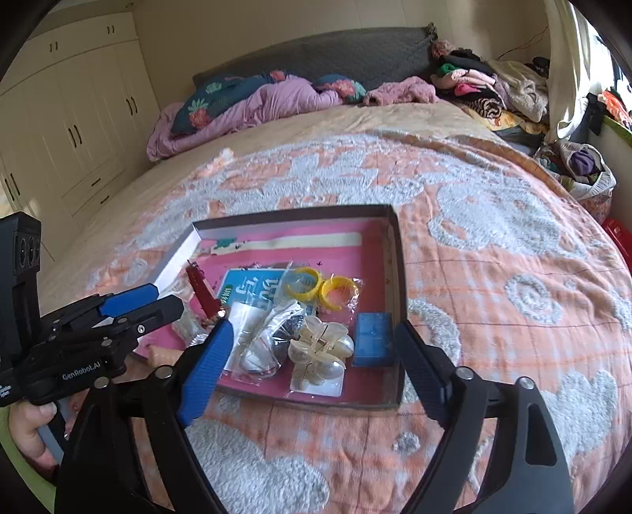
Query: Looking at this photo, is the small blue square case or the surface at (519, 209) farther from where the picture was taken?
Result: the surface at (519, 209)
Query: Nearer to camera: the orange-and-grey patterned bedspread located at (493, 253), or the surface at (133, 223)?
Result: the orange-and-grey patterned bedspread located at (493, 253)
